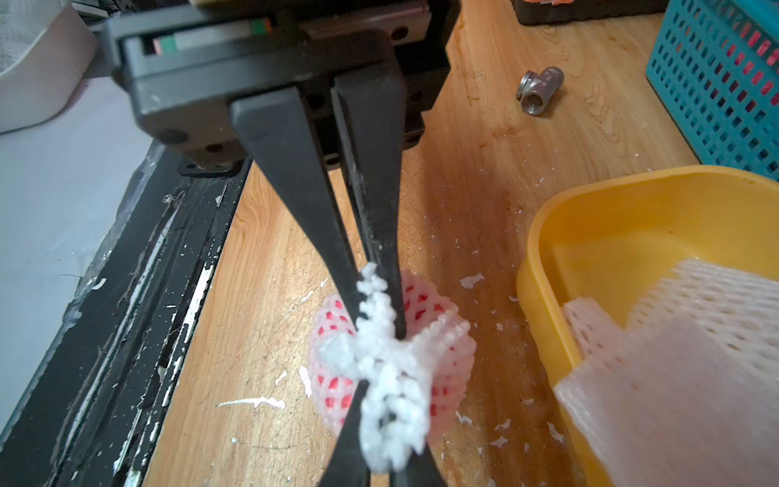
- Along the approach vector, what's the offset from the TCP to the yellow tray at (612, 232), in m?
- about 0.127 meters
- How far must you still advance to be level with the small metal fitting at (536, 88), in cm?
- about 26.0 centimeters
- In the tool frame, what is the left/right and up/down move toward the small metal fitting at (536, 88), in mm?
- 161 millimeters to the right and 90 millimeters up
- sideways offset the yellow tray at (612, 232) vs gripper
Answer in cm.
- 17.5 centimeters to the right
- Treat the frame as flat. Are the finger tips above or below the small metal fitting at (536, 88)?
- below
